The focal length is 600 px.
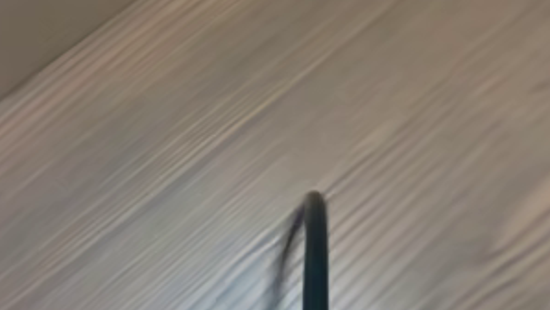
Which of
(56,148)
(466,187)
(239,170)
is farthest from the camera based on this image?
(56,148)

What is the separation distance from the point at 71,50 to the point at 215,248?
0.234 meters

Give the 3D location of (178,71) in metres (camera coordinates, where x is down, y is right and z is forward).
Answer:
(-0.073, -0.083, 0.533)

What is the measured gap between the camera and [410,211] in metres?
0.452

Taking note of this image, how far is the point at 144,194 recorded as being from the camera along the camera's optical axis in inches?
19.25

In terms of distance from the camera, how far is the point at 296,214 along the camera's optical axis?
464mm

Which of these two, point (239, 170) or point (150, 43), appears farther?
point (150, 43)

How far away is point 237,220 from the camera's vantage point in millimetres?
469

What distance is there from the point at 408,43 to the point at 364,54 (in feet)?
0.131

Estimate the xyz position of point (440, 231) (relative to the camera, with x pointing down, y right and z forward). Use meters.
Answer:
(0.058, 0.125, 0.442)

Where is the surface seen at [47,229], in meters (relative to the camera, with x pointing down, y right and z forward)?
(0.059, -0.179, 0.489)

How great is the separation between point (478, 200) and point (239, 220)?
186mm

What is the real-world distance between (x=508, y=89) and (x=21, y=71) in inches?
16.41

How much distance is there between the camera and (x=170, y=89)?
1.725 feet

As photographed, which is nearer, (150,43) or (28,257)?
(28,257)

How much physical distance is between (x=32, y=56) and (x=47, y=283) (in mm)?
198

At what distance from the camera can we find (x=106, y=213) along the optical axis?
488 mm

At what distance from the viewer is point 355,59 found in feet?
1.684

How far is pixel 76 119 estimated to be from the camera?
527 millimetres

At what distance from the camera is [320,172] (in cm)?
47.6

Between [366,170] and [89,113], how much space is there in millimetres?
241

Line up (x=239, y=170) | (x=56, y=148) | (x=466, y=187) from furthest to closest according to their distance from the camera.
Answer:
1. (x=56, y=148)
2. (x=239, y=170)
3. (x=466, y=187)
